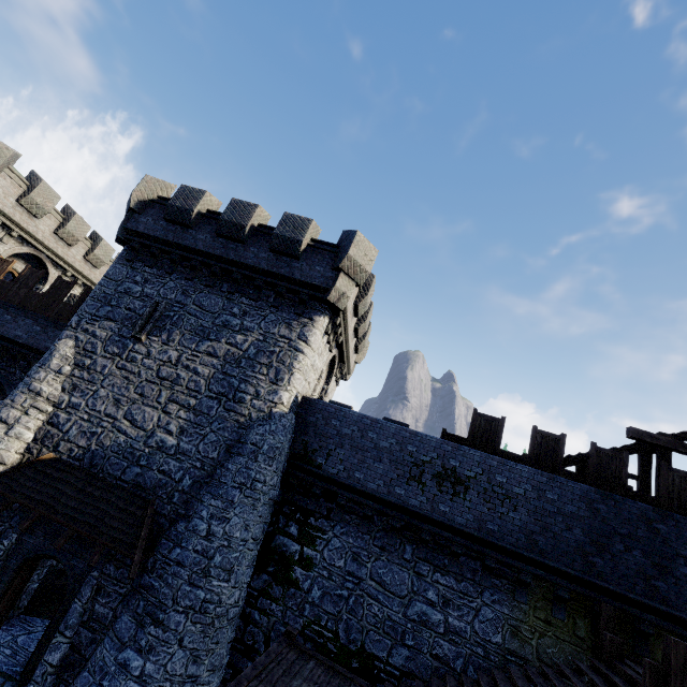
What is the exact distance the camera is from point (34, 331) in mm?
17031

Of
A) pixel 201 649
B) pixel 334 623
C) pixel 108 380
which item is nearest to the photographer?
pixel 201 649

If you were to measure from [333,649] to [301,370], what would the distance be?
889 cm

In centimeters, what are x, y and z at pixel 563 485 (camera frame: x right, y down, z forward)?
(696, 451, 1090)

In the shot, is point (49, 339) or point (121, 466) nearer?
point (121, 466)

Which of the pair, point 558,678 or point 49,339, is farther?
point 49,339

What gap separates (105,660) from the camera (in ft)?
30.1

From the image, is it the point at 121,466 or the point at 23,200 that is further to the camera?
the point at 23,200

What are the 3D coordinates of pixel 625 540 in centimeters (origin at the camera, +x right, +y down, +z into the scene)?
(822, 574, 1002)

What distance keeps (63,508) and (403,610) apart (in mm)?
10953

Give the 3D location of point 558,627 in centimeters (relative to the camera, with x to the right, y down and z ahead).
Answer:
(618, 816, 987)

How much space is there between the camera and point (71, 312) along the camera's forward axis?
17.1 m

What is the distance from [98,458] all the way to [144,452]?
1586 mm

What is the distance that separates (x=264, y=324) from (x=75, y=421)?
7.52 metres

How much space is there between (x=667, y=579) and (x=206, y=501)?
13.4 meters

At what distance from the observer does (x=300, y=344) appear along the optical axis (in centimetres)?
1320

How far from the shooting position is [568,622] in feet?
32.4

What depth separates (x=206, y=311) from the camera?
13898 mm

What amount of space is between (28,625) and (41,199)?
2078 cm

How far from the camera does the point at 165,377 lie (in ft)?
42.3

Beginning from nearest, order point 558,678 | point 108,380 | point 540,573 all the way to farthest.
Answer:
1. point 558,678
2. point 540,573
3. point 108,380

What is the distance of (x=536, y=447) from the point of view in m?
12.4

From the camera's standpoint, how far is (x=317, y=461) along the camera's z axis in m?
12.8
